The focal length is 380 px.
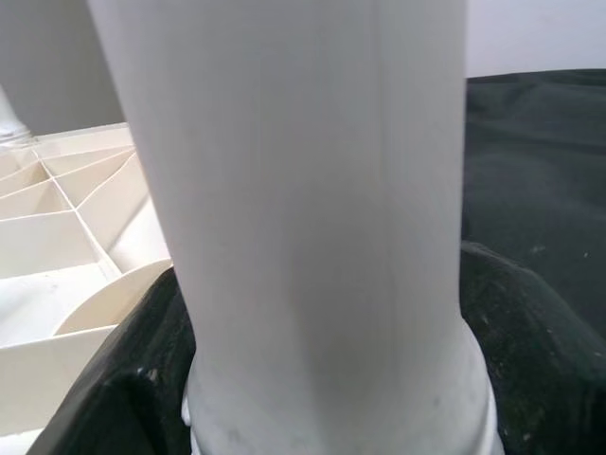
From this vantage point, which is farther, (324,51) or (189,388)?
(189,388)

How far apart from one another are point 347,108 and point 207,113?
17 millimetres

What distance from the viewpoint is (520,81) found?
439mm

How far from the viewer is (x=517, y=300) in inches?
2.43

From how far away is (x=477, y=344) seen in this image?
63 millimetres

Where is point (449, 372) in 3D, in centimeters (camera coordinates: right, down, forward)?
(2.2, 2.2, 5.7)

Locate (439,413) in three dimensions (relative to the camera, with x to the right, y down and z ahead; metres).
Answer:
(0.020, 0.029, 0.057)

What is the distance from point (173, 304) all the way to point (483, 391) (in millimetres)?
52

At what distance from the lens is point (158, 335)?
6.1cm

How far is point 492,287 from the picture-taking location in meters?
0.07

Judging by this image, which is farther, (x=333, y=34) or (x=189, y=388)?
(x=189, y=388)

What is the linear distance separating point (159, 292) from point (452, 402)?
51 millimetres

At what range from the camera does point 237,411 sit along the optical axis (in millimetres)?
60

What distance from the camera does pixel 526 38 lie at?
1.425ft

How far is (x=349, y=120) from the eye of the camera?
4.5 cm

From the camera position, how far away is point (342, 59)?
42 mm

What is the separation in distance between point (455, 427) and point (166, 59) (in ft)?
0.21

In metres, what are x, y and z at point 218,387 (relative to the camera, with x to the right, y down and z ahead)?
(-0.013, 0.026, 0.060)

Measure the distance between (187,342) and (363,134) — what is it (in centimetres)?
4.3
